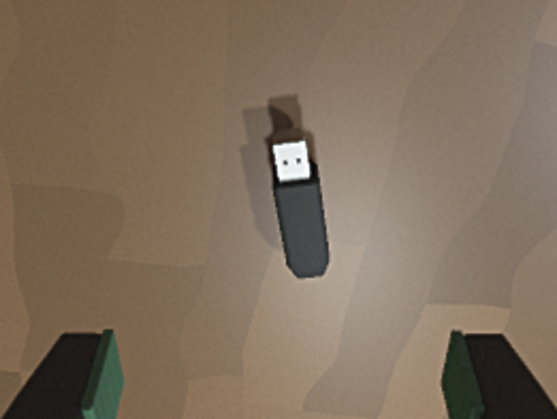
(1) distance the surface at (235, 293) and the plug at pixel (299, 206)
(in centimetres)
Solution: 4.9 cm
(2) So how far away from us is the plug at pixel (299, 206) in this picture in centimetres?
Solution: 17.9 cm
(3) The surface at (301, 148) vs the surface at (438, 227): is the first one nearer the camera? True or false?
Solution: True
